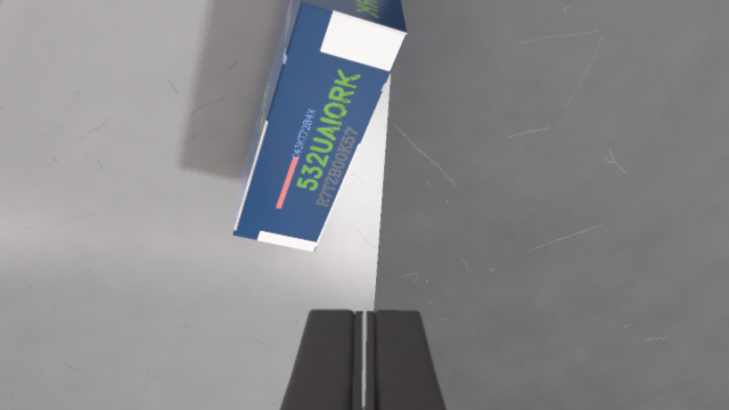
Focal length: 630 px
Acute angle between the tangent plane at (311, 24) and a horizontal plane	0°
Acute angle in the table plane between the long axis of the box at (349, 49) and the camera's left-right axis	71°
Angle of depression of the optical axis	47°
